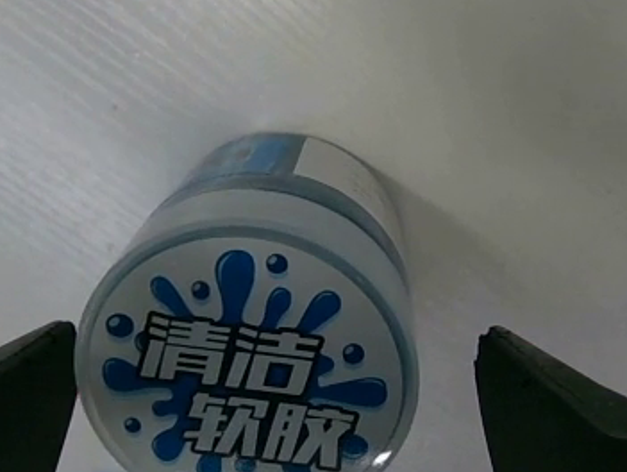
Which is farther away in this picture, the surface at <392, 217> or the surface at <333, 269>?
the surface at <392, 217>
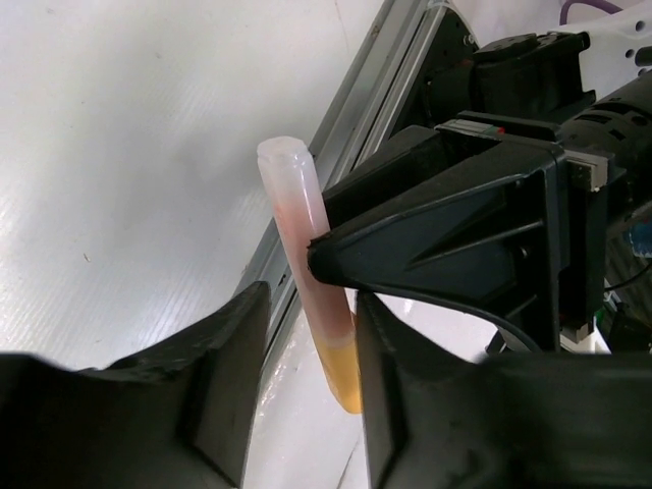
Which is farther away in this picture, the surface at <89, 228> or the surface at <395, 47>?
the surface at <395, 47>
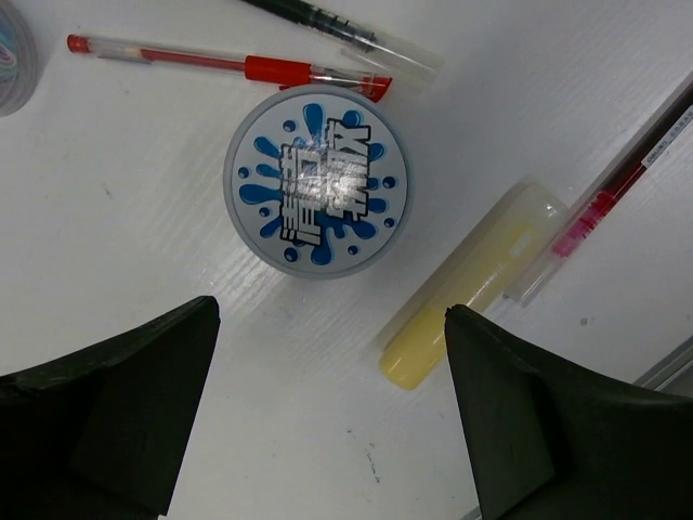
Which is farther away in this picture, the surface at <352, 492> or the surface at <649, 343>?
the surface at <352, 492>
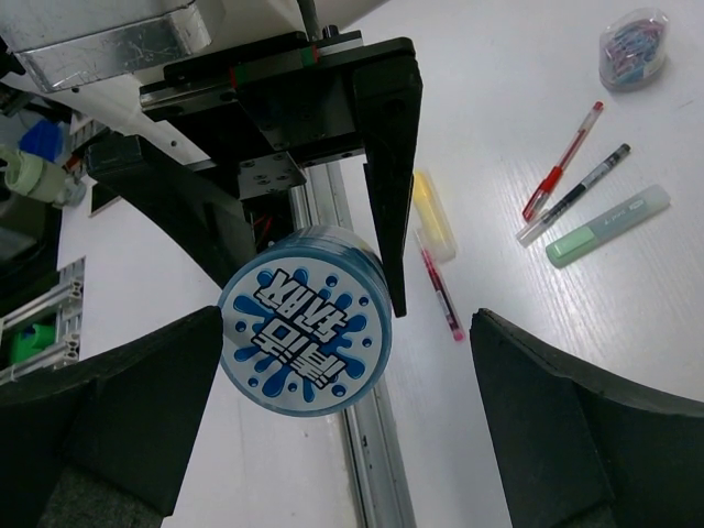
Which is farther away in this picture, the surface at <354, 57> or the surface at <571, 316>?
the surface at <571, 316>
